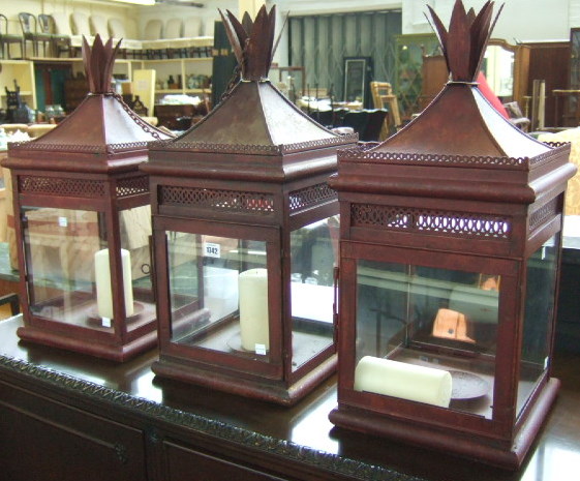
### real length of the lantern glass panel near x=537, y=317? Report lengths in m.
Around 0.29 m long.

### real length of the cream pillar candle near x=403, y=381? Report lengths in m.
Around 0.15 m long.

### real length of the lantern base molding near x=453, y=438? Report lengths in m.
Around 0.32 m long.

